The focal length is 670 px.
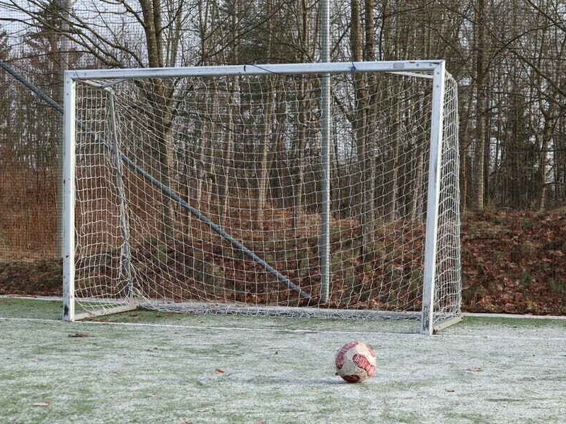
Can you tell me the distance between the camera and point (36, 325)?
5.40 meters

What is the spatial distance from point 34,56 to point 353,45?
379cm

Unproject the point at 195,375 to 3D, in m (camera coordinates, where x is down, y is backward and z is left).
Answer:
(0.87, -3.53, 0.46)

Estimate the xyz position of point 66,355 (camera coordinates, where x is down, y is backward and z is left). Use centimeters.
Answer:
(88, -408, 133)

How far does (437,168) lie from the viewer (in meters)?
5.18

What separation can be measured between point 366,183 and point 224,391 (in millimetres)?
4663

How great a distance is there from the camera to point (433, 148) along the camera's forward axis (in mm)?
5160

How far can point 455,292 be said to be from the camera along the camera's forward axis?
254 inches

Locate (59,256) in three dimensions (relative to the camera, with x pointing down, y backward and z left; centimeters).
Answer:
(54, -811, 272)

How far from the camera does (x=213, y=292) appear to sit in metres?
7.50

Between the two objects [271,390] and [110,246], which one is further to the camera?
[110,246]

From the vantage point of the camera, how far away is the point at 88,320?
585cm

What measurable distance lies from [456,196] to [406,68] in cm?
154

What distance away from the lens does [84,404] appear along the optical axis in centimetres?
287

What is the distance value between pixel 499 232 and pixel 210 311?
3743 millimetres

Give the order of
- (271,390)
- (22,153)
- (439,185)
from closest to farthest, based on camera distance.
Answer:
(271,390)
(439,185)
(22,153)

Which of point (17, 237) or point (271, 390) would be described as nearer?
point (271, 390)

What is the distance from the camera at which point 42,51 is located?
7.97m

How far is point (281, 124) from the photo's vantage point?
24.8 ft

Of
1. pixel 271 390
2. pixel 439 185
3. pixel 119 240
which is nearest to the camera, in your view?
pixel 271 390

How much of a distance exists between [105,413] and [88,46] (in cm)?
584

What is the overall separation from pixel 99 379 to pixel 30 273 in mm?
5141

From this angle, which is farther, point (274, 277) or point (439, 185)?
point (274, 277)
